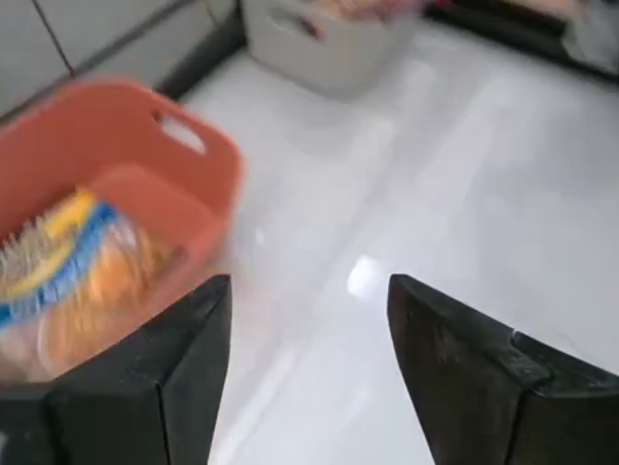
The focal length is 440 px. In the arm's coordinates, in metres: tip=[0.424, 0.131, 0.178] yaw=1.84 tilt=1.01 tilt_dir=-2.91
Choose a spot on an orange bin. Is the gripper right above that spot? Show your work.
Orange bin: pixel (94, 151)
Spot straight below the gripper: (280, 443)
Error right in the image ≈ -0.136 m
Error up in the image ≈ 0.185 m
Image right, in the arm's axes = (cos(yaw), sin(yaw)) = (cos(1.84), sin(1.84)) = (-0.266, 0.964)
Image up, in the arm's axes = (-sin(yaw), cos(yaw)) = (-0.964, -0.266)
Move = error right * image right + error up * image up = -0.136 * (-0.266, 0.964) + 0.185 * (-0.964, -0.266) = (-0.142, -0.180) m
Goal = tip + move = (0.424, 0.131) + (-0.142, -0.180) = (0.282, -0.049) m
Distance to move = sqrt((-0.142)^2 + (-0.180)^2) = 0.229 m
Lined up (within 0.02 m)? 0.229 >= 0.02, so no
